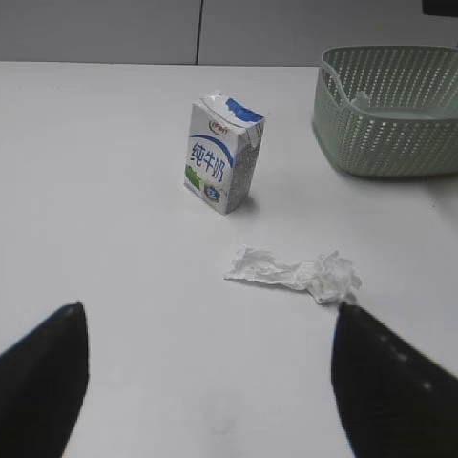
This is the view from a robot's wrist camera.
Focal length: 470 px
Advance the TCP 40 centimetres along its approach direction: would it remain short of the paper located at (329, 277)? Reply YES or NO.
NO
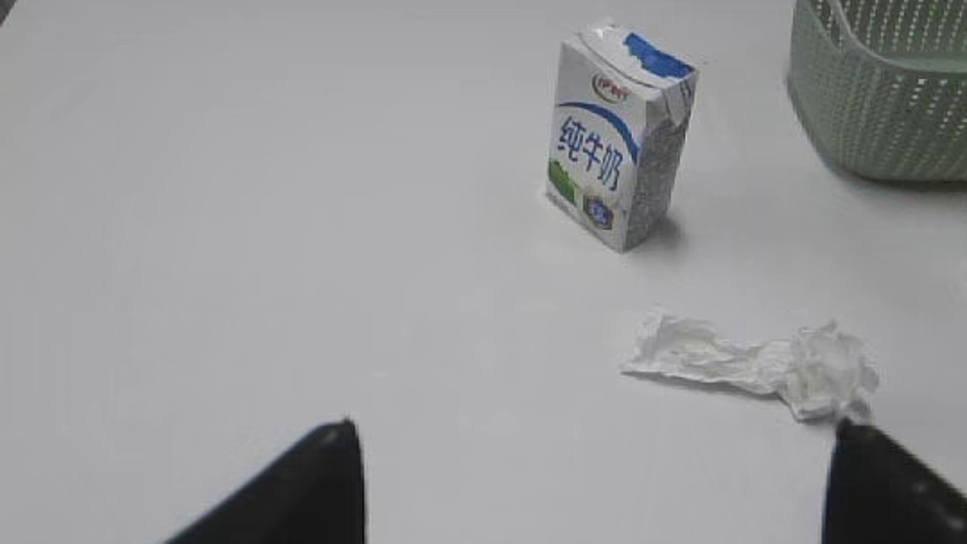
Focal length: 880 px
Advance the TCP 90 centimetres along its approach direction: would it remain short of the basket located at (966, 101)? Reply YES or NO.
NO
